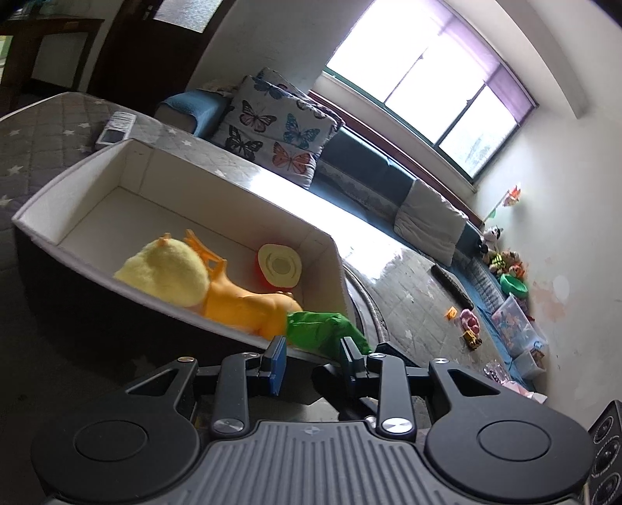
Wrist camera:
How much extra distance from the camera does the white open cardboard box at (215, 180) have compared with the crinkly green plastic packet at (322, 329)?
(A) 4.3 cm
(B) 10.1 cm
(C) 6.6 cm
(D) 15.4 cm

B

Kindly provide the distance between the crinkly green plastic packet at (322, 329) and the white open cardboard box at (215, 180).
(A) 6.8 cm
(B) 3.9 cm
(C) 20.5 cm
(D) 11.8 cm

C

Measure how far the orange rubber toy at (245, 306) and the spot at (149, 149) are from each other.
(A) 13.4 cm
(B) 20.6 cm
(C) 8.7 cm

B

Judging by depth only, is the orange rubber toy at (245, 306) nearer to the viewer than the spot at (453, 91)?
(A) No
(B) Yes

B

